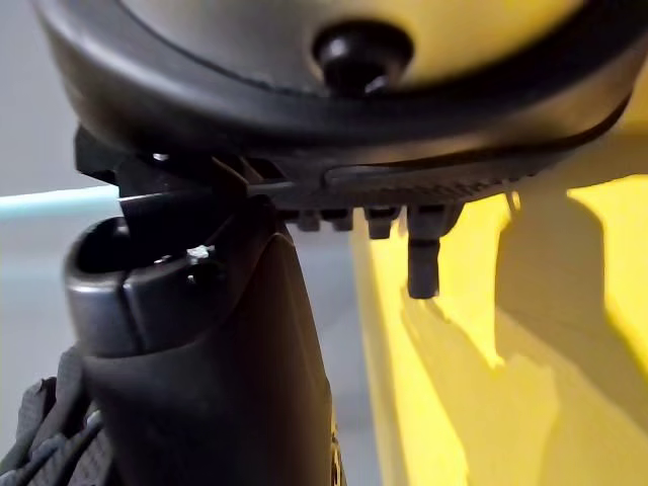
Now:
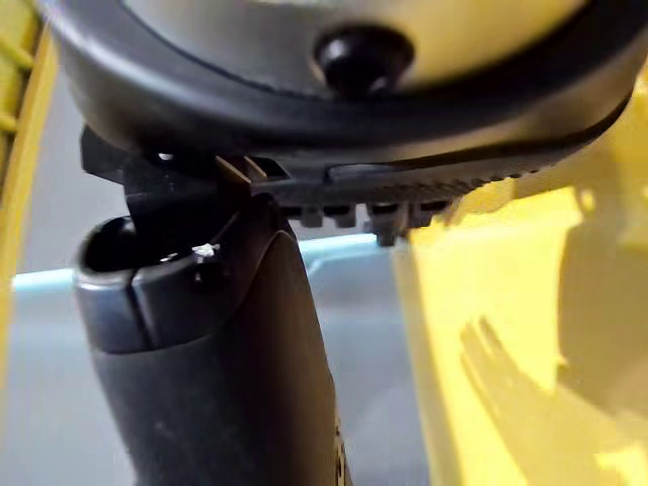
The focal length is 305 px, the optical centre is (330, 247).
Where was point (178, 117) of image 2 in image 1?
on the gripper
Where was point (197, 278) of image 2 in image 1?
on the gripper
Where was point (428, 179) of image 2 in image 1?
on the gripper
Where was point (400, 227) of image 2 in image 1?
on the gripper
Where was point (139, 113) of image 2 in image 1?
on the gripper
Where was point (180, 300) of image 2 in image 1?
on the gripper
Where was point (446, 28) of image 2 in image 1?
moved
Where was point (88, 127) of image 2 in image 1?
on the gripper
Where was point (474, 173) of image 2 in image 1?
on the gripper
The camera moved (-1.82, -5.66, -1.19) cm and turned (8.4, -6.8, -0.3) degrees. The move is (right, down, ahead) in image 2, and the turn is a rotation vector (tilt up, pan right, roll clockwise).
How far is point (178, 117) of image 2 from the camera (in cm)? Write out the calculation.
Same point in image 1: it moves with the camera, so can't triangulate
Estimated depth ~ 5.5 cm
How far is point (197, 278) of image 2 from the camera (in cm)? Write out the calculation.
Same point in image 1: it moves with the camera, so can't triangulate
Estimated depth ~ 5.2 cm
